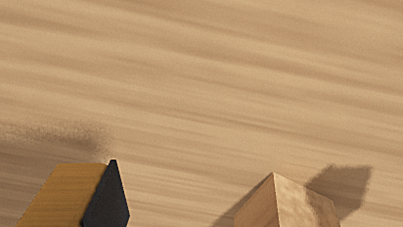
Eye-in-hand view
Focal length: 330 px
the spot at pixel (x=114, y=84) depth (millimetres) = 102
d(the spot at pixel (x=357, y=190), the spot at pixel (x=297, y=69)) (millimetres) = 54
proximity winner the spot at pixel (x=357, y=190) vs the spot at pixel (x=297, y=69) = spot at pixel (x=297, y=69)
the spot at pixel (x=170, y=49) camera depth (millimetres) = 94
